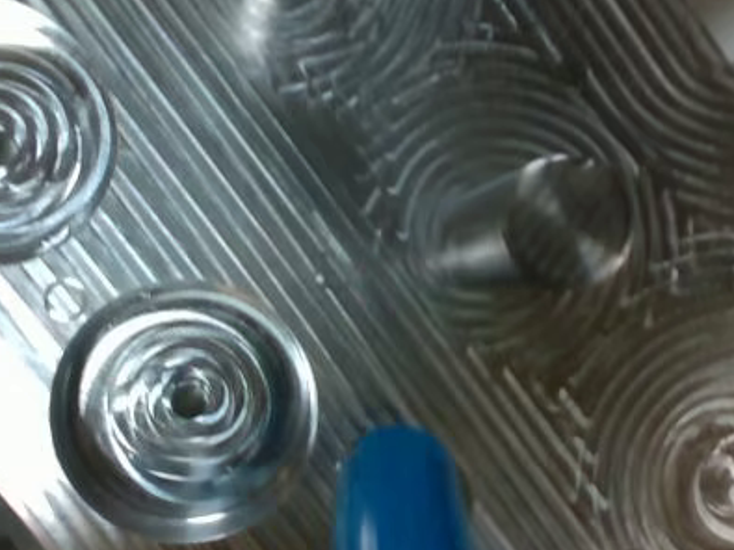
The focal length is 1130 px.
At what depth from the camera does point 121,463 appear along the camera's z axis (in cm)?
17.4

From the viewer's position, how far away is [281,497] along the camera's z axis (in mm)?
175

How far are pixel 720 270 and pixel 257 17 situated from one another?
0.084m

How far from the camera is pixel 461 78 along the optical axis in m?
0.181

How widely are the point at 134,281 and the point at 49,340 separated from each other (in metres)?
0.016

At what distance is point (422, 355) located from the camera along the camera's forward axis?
7.04 inches

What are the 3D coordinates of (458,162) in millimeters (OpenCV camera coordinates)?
(14, -18, 180)

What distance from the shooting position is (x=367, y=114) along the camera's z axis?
17.9 centimetres

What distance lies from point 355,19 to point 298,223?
3.3 centimetres

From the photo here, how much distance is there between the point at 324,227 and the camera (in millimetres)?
177

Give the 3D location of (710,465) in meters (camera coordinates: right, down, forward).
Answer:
(0.056, 0.031, 0.186)

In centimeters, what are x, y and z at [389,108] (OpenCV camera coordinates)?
(0.3, -2.6, 17.9)

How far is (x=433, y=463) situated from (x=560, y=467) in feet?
0.158

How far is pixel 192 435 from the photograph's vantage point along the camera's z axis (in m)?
0.177

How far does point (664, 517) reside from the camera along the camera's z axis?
184mm

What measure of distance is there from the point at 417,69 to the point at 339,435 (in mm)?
59

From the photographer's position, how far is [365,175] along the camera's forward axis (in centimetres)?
17.8

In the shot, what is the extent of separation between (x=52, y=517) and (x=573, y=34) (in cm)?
11.1
